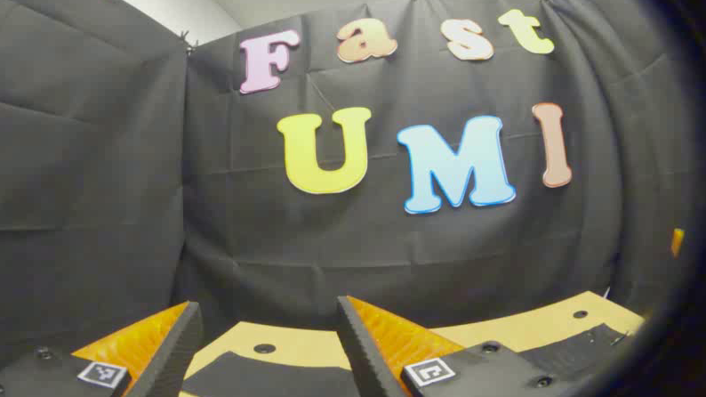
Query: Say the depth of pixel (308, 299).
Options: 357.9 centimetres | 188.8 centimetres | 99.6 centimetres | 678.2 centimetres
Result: 99.6 centimetres
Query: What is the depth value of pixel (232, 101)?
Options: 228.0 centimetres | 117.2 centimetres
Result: 117.2 centimetres
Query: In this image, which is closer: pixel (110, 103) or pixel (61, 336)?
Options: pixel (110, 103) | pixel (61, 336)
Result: pixel (61, 336)
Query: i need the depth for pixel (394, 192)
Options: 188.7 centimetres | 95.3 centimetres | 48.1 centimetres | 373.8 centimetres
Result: 95.3 centimetres
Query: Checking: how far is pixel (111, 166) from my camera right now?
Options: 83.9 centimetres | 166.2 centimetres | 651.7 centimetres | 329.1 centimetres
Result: 83.9 centimetres
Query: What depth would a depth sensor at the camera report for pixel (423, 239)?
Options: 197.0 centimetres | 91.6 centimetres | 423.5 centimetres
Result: 91.6 centimetres
